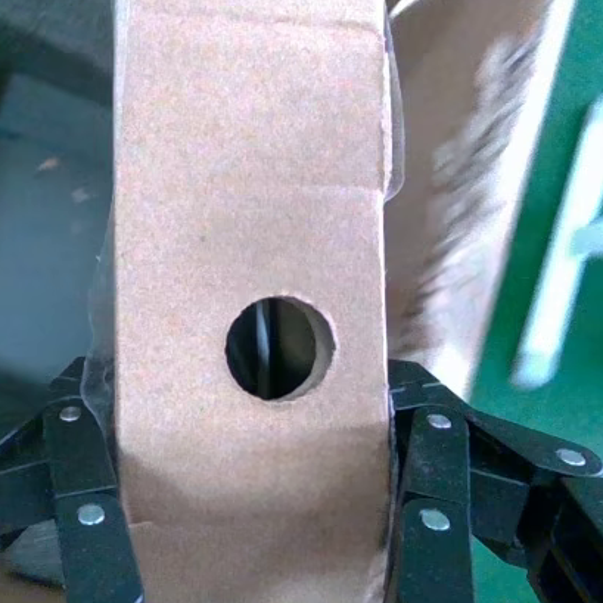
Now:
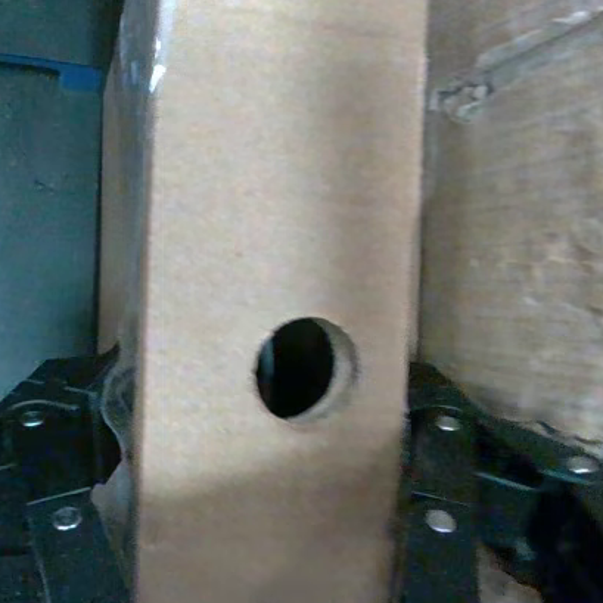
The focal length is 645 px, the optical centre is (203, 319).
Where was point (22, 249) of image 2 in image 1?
hidden
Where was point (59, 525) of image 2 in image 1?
on the gripper
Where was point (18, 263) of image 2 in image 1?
hidden
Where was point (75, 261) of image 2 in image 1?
hidden
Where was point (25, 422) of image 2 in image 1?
on the gripper
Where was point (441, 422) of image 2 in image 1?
on the gripper
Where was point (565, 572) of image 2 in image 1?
on the gripper
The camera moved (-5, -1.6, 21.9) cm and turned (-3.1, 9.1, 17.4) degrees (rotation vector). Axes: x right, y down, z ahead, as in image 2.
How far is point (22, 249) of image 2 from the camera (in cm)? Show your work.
In image 1: hidden, so can't triangulate
Depth by eye ≈ 22.9 cm
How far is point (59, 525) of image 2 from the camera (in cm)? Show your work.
In image 1: it moves with the camera, so can't triangulate
Depth by eye ≈ 8.9 cm
